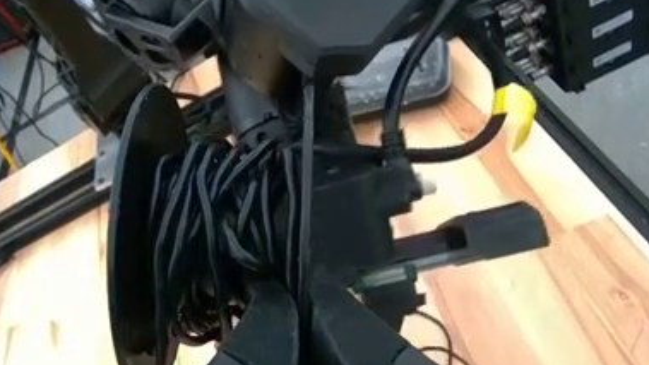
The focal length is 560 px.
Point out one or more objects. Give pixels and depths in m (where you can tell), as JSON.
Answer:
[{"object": "round dark disc", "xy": [139, 237], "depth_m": 0.117}, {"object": "wound cord", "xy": [300, 220]}]

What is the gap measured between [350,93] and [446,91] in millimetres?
91

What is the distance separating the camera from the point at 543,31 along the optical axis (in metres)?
0.680

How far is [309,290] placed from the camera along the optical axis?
0.312ft

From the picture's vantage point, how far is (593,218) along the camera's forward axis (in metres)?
0.419

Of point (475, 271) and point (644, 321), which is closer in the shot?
point (644, 321)

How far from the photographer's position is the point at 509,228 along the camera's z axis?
0.233 m

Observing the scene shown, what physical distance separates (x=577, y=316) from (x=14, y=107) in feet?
9.720

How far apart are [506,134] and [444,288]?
0.153m

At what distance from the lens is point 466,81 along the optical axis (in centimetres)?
55.6

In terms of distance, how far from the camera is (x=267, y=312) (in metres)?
0.084

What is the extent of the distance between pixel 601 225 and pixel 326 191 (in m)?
0.297

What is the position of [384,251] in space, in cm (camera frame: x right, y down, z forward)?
(2.0, 2.4, 19.8)

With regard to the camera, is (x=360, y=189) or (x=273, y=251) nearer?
(x=273, y=251)

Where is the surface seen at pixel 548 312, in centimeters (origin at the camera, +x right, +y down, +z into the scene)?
(14.7, 8.7, 38.6)

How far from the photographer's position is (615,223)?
0.411 meters

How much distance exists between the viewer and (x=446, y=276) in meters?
0.432

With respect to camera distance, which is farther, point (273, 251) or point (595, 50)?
point (595, 50)
